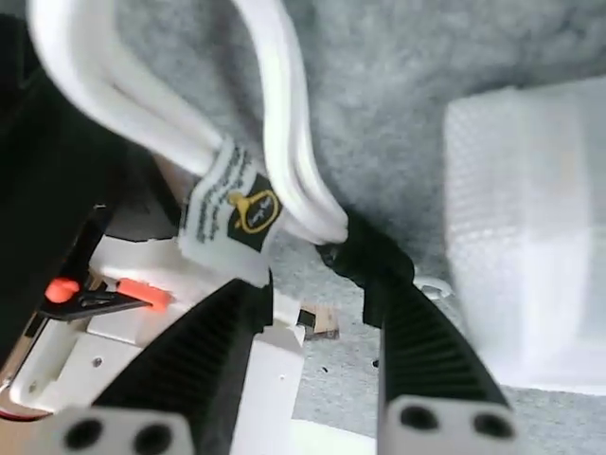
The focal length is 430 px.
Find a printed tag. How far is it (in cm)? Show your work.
Position in the image: (232, 220)
Edges: (216, 269), (258, 163)
Size in the image = sqrt((258 - 216)^2 + (269 - 163)^2) = 114 px
True size: about 2.5 cm
Depth = focal length * true size / size in the image = 430 * 2.5 / 114 = 9.4 cm
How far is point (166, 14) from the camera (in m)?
0.08
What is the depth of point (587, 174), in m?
0.08
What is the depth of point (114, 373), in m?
0.17
